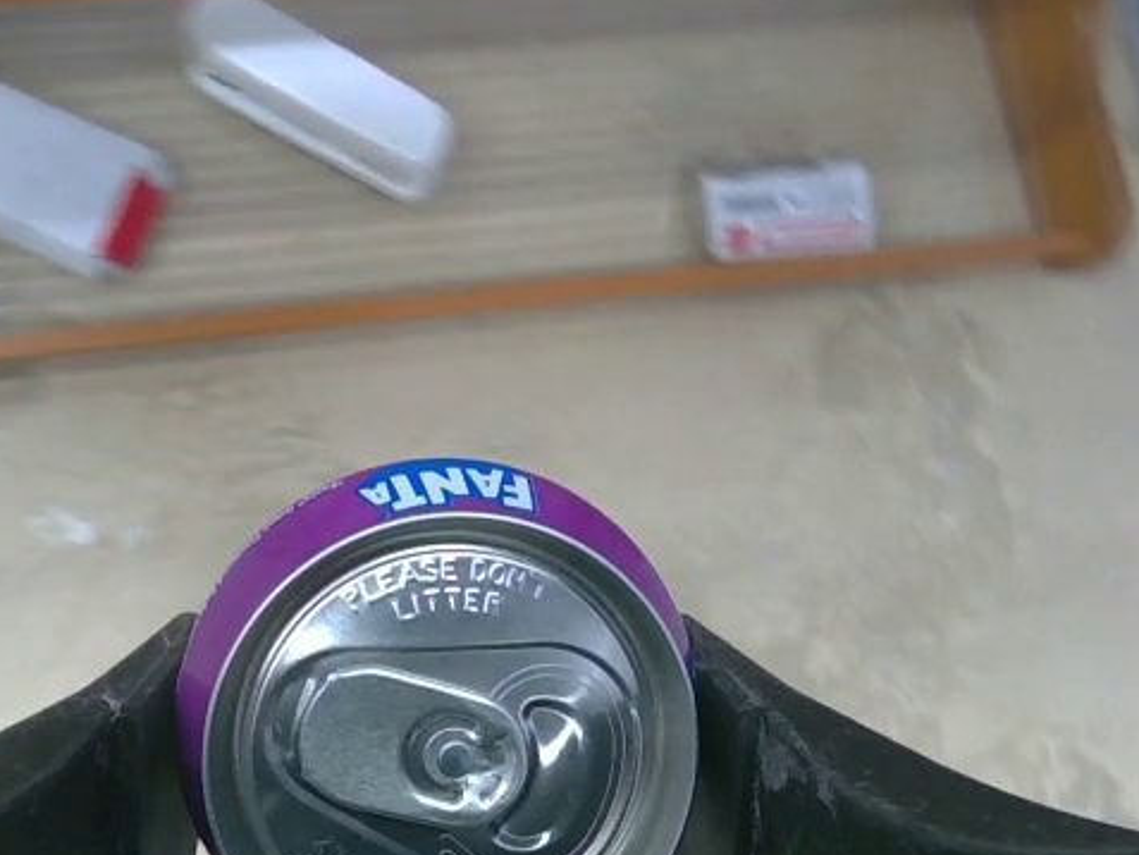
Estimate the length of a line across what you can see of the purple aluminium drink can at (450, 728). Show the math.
Real size ≈ 6.0 cm
Edges: (180, 728), (696, 728)
Size in pixels = 696 - 180 = 516 px
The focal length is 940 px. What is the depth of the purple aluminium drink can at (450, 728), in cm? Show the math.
Depth = focal length × real size / size in pixels = 940 × 6.0 / 516 = 10.9 cm
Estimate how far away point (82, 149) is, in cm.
35.5
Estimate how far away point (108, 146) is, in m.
0.357
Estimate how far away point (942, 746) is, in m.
0.372
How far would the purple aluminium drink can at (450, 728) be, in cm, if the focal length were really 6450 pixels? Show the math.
Depth = focal length × real size / size in pixels = 6450 × 6.0 / 516 = 75.0 cm
